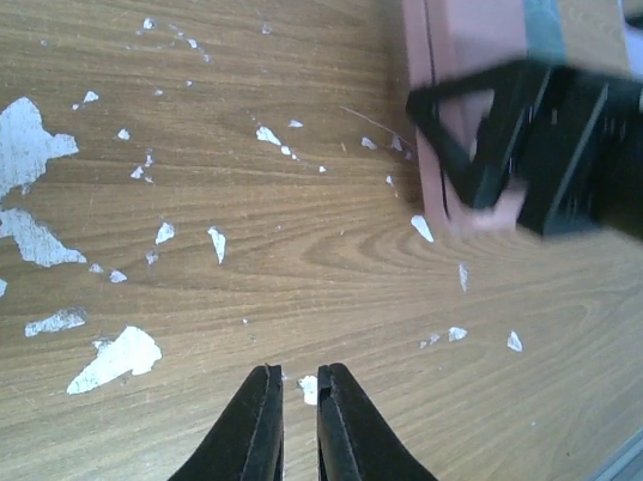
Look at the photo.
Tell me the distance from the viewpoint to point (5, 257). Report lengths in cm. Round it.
15 cm
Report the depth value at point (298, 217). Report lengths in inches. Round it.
9 in
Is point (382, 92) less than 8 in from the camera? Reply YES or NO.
NO
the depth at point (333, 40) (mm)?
257 mm
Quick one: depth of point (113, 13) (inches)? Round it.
7 in
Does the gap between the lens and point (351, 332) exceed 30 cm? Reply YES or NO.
NO
